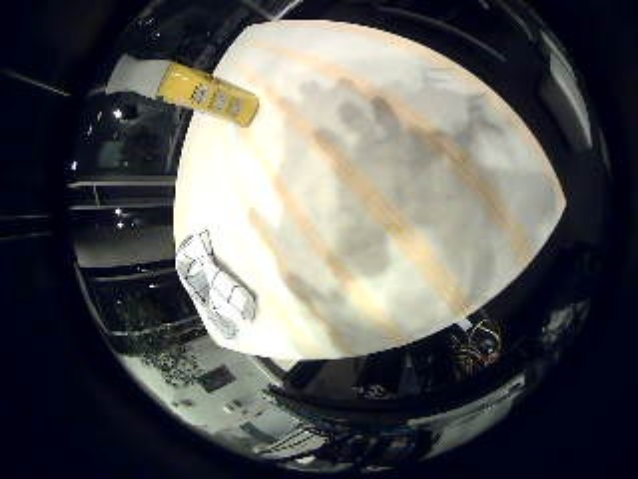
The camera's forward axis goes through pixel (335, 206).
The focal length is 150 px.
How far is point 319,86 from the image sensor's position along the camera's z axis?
0.14 m

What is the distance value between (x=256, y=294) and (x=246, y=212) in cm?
12.8

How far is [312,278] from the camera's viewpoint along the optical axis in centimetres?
14.0

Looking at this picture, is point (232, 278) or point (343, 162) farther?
point (232, 278)

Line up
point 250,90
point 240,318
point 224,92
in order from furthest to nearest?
1. point 250,90
2. point 240,318
3. point 224,92

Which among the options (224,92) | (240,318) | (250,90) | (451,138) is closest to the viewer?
(451,138)

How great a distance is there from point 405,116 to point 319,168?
3.34 inches

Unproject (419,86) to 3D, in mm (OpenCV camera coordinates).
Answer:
(66, -91, 97)

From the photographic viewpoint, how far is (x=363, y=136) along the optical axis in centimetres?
11.8

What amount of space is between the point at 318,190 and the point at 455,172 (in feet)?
0.37

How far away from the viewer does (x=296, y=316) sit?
152mm

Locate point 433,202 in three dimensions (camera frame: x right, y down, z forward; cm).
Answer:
(6.6, 0.3, 9.6)

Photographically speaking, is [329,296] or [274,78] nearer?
[329,296]

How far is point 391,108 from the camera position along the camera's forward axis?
0.353 ft

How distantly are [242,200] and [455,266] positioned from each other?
25.4 cm

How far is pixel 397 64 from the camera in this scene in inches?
4.05

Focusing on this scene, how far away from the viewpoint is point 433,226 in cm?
9.5

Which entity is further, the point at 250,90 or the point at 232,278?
the point at 232,278

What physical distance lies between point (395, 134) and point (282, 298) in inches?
8.55

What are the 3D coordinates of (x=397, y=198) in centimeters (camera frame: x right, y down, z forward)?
(4.2, 0.1, 10.7)

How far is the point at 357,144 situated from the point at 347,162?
0.056 ft

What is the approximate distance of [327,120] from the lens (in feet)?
0.44

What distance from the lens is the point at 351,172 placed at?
123 millimetres
